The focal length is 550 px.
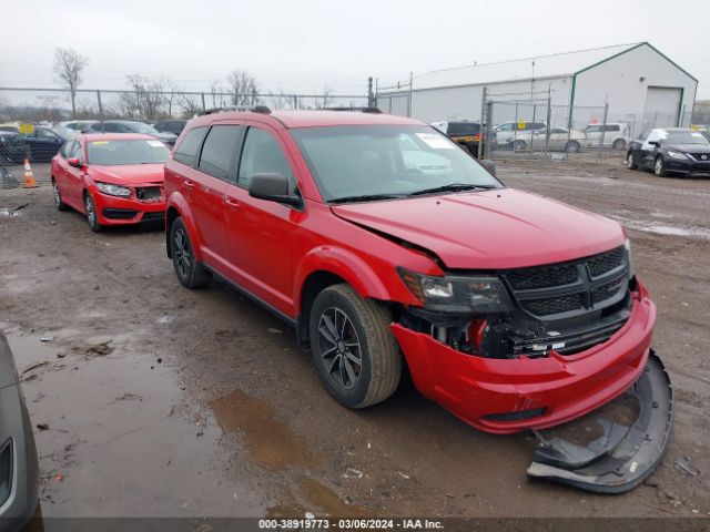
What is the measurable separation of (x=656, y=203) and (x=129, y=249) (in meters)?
10.6

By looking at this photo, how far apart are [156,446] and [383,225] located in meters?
1.87

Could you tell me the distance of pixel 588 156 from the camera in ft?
87.7

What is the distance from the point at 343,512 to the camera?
8.91 feet

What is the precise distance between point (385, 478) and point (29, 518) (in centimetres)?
166

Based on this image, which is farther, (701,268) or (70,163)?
(70,163)

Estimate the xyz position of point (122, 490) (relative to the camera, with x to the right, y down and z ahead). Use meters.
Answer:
(-1.21, 1.17, 2.86)

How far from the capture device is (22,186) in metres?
14.4

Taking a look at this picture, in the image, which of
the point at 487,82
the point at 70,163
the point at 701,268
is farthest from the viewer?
the point at 487,82

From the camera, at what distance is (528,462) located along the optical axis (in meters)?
3.06

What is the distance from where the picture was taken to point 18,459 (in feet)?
7.34

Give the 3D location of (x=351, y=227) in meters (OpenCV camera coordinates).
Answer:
(-0.02, -0.23, 3.36)

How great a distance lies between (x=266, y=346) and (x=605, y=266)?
8.90 feet

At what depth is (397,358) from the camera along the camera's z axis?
3.20 m

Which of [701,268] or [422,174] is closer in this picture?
[422,174]

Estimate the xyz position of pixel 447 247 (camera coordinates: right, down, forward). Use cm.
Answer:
(49, -10, 293)

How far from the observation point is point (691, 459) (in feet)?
10.0

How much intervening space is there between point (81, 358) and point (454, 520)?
10.7 ft

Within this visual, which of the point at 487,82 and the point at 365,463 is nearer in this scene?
the point at 365,463

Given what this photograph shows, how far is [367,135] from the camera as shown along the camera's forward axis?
14.4 ft

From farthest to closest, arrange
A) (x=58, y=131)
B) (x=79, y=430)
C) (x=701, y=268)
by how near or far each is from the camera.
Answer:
(x=58, y=131) > (x=701, y=268) > (x=79, y=430)

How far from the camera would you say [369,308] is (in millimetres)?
3197

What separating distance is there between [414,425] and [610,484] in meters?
1.14
